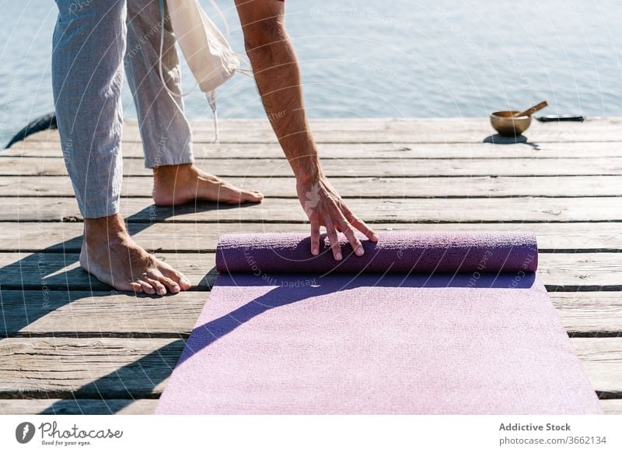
Depth reading at the rolled yoga mat seen at (380, 331)?
A) 1.87 metres
B) 2.72 metres
A
Please tell me the depth of the spot at (372, 300) as seen from the camera.
A) 1.98 metres
B) 4.10 metres
A
If you measured from the camera, how much farther would the spot at (131, 163) be than the spot at (172, 241)?
A) 1.03 metres
B) 2.11 metres
C) 0.50 metres
C
What's the distance to the spot at (571, 191) from the camera position?
A) 2.52 metres
B) 1.53 metres
C) 0.57 metres
D) 0.93 metres
A
Calculate the distance from the rolled yoga mat seen at (380, 331) to the spot at (131, 163).
A) 4.05 metres
B) 1.13 metres
C) 2.14 metres
B
how far is it the spot at (172, 241) to the spot at (372, 300)
A) 0.31 metres
B) 0.51 metres
B
